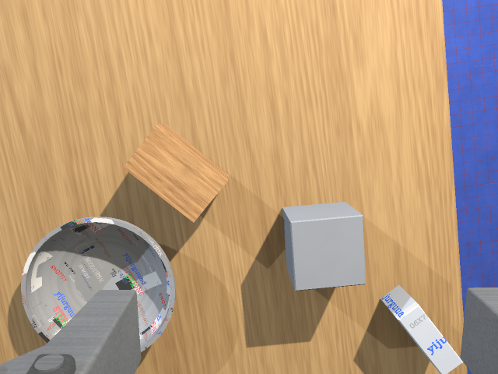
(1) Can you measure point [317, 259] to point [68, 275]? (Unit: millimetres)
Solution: 195 mm.
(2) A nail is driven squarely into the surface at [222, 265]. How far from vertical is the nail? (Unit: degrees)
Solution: 0 deg.
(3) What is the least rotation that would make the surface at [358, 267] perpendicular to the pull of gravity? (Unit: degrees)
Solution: 0 deg.
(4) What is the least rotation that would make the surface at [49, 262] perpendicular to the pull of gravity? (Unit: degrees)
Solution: 39 deg.
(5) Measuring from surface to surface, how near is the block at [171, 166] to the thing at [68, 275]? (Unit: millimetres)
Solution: 30 mm.
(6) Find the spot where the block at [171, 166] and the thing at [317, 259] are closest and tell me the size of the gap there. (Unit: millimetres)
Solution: 50 mm.
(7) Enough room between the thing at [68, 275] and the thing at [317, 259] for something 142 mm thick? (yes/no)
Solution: No.
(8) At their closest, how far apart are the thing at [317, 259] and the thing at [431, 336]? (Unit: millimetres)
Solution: 42 mm.
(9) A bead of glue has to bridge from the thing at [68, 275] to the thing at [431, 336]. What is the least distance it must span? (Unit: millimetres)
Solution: 165 mm.
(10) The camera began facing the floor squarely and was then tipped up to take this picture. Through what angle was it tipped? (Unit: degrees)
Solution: 9 deg.
